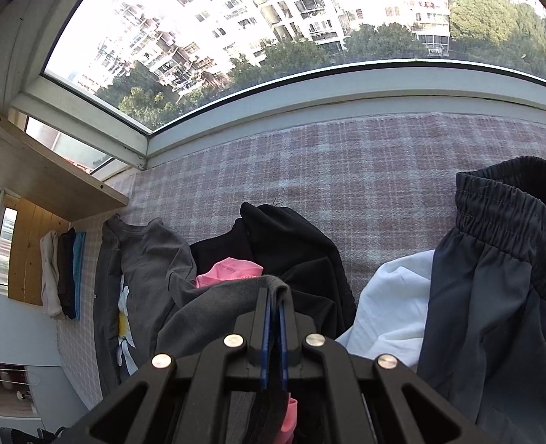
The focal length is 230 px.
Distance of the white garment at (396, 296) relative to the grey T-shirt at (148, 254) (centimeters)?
33.4 cm
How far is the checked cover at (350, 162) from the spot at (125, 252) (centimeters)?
39.1 cm
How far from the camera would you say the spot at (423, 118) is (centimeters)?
20.5 cm
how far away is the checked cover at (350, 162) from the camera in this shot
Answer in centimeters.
23.4 cm
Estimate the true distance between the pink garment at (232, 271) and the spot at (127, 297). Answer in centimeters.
22.0 cm
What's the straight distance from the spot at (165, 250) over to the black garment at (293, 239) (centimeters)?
18.7 cm
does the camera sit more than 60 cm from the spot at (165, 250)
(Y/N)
N
